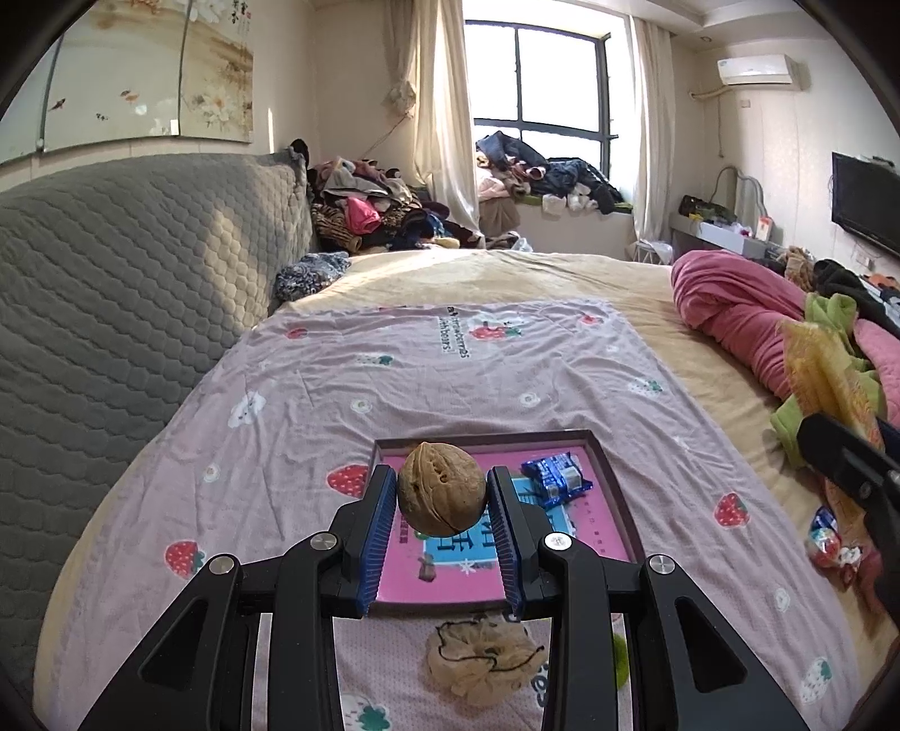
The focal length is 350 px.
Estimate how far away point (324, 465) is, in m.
0.458
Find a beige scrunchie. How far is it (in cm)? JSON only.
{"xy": [484, 658], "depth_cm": 21.1}
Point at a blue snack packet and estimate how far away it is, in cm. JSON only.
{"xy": [557, 475], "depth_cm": 40.6}
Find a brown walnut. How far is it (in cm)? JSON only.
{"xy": [442, 487], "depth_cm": 11.0}
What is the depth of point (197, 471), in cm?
42.1
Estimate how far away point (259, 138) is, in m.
1.245
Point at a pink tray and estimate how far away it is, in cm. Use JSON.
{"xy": [605, 478], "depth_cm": 40.9}
